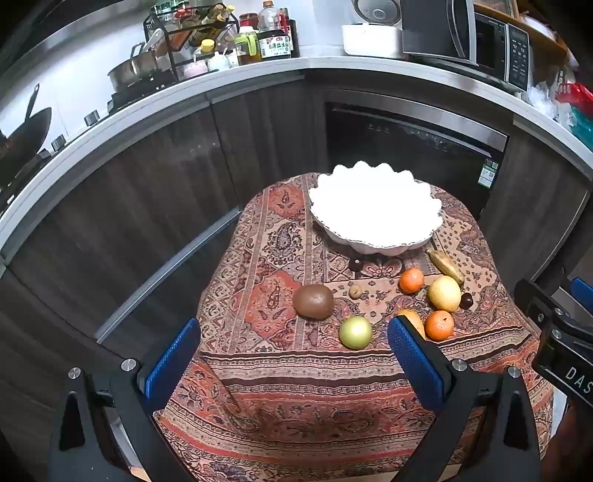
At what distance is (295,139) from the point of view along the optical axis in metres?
0.707

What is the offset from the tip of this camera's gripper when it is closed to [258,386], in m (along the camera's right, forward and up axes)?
(-0.050, 0.153, -0.158)

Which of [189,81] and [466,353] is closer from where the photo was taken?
[466,353]

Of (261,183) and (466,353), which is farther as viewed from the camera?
(261,183)

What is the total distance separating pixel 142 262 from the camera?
475 millimetres

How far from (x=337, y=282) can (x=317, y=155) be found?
0.619 metres

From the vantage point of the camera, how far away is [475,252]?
383 mm

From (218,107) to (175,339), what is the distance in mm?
546

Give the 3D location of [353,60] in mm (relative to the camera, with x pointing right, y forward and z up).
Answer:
(171, 459, 542)

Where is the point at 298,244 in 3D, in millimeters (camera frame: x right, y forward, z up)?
(11, 462, 14)

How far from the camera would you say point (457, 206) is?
48.5 centimetres

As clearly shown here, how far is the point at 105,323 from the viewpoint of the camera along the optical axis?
0.424m

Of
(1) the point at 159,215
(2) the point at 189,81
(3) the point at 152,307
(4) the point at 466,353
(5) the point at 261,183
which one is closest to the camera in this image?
(4) the point at 466,353

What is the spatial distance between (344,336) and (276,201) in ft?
1.270

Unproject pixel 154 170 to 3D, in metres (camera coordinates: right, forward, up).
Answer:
(-0.303, 0.406, 0.177)

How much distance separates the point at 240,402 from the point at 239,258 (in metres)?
0.275

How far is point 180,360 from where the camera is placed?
82 millimetres

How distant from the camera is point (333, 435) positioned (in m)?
0.232

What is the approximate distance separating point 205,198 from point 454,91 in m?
0.726

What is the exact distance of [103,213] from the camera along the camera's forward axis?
0.348 meters

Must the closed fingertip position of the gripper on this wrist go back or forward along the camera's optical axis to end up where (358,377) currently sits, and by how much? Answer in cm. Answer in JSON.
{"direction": "forward", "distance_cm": 14.5}

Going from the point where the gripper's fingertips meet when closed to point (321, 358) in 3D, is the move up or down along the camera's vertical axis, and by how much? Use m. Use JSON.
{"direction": "down", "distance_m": 0.121}

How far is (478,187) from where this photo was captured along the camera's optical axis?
0.485m

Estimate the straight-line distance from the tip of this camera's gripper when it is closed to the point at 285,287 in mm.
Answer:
267

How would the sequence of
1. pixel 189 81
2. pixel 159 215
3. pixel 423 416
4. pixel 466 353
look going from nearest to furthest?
1. pixel 423 416
2. pixel 466 353
3. pixel 189 81
4. pixel 159 215

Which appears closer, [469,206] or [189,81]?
[189,81]

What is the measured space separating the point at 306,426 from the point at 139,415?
0.930ft
